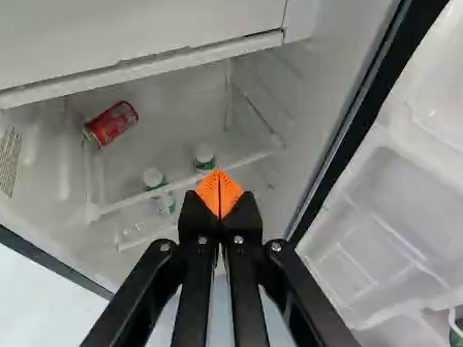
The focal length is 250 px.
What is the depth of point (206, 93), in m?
0.67
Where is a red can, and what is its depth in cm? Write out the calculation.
Position in the image: (111, 123)
Edges: (102, 111), (118, 136)
Apparent size = √((118 − 102)² + (136 − 111)²) = 30 px
Real size ≈ 6.8 cm
Depth = focal length × real size / apparent size = 250 × 6.8 / 30 = 56.7 cm
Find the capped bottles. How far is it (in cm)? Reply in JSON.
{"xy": [205, 157], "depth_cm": 55.6}
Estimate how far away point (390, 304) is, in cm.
33.0
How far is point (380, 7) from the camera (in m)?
0.25
